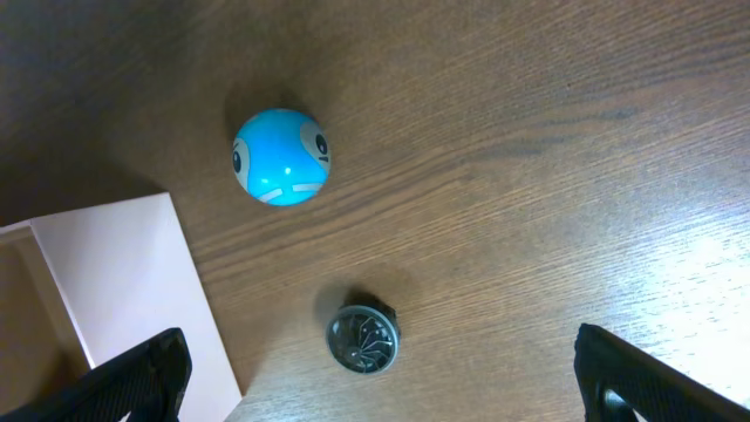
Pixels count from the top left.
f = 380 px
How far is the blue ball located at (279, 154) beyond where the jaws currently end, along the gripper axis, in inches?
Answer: Looks like 5.4in.
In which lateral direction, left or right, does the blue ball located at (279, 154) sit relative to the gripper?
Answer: Left, as far as I can tell.
